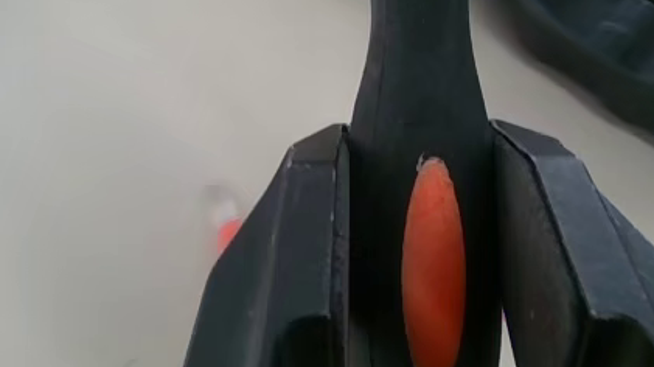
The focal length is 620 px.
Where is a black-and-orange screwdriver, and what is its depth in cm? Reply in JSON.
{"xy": [423, 272], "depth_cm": 7.8}
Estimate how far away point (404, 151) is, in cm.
8.1
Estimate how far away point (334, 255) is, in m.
0.063
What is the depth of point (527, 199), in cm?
7.2
